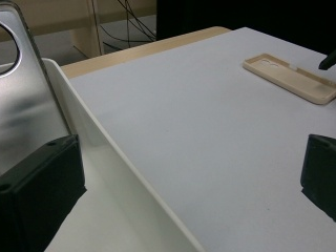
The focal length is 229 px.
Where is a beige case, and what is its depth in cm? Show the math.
Pixel: (293, 79)
Endpoints: (247, 60), (335, 97)
Size in the image = √((335 - 247)² + (97 - 60)²) = 95 px
Real size ≈ 17.0 cm
Distance from the camera = focal length × real size / size in the image = 229 × 17.0 / 95 = 41.0 cm
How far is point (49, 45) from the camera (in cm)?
203.5
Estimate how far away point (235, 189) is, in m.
0.244
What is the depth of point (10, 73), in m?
0.223
